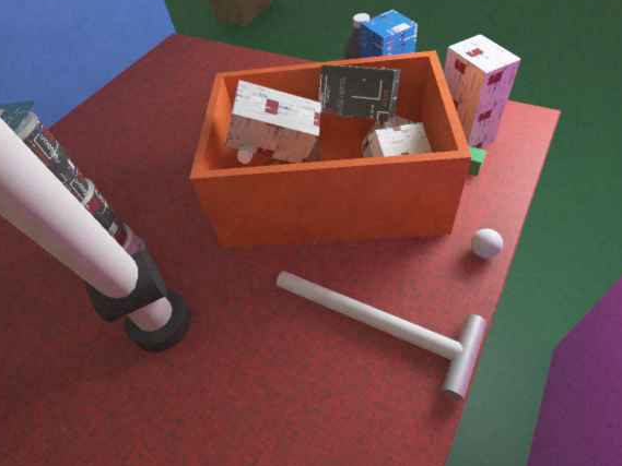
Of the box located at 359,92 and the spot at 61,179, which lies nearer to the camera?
the spot at 61,179
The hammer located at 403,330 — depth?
56.2 centimetres
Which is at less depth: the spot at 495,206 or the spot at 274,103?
the spot at 274,103
